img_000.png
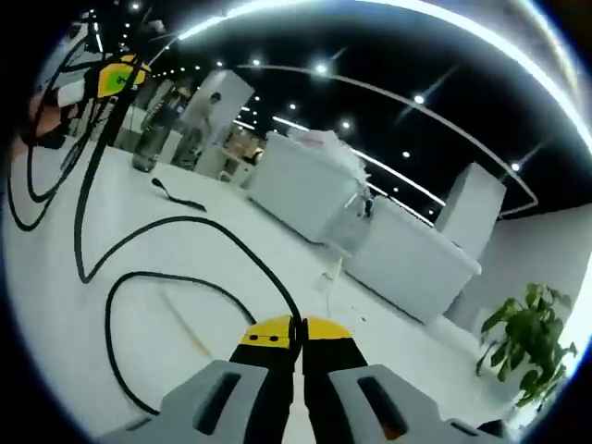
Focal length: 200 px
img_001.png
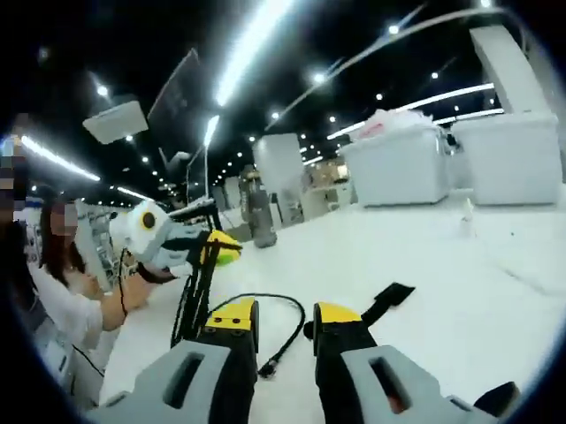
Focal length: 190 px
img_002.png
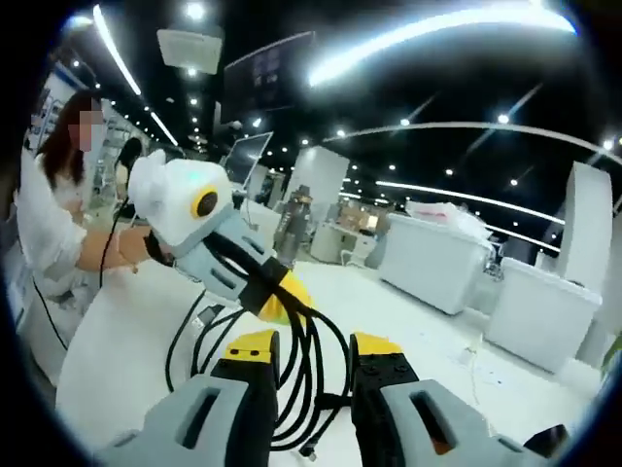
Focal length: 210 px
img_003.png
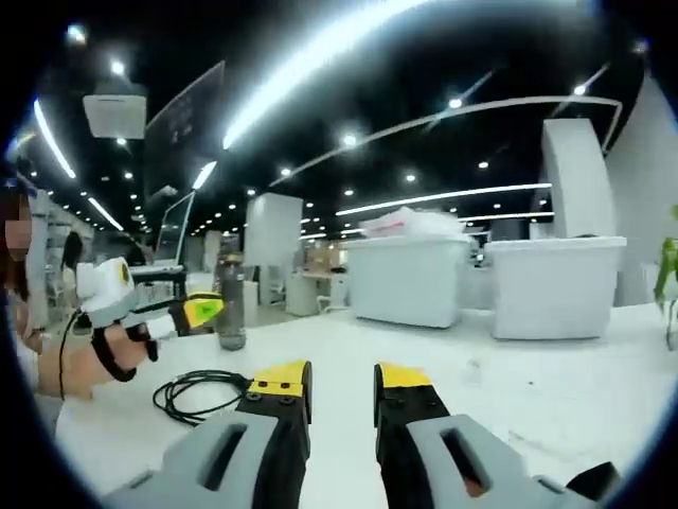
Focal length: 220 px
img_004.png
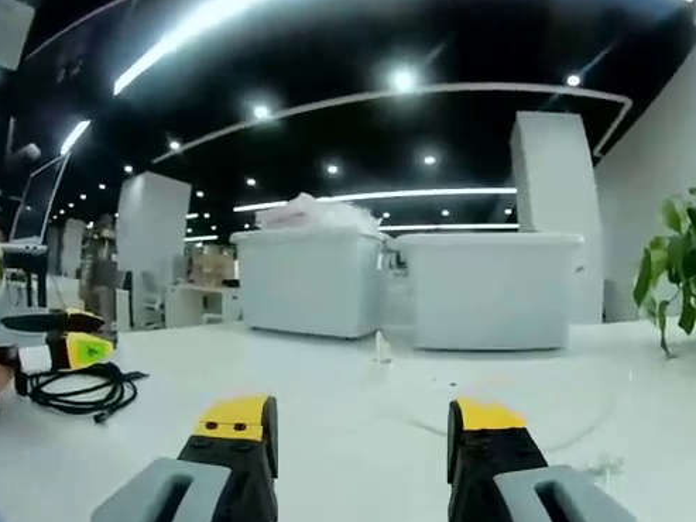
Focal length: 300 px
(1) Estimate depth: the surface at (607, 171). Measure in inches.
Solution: 110.5 inches.
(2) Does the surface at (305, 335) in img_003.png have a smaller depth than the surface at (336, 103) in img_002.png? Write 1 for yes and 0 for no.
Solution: 1
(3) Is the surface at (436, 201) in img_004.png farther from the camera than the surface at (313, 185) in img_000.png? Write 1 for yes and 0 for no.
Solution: 1
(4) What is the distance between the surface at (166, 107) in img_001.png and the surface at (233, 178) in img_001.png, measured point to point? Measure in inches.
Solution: 188.9 inches.
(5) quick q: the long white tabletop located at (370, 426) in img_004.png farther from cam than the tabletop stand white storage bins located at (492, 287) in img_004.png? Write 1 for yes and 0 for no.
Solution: 0
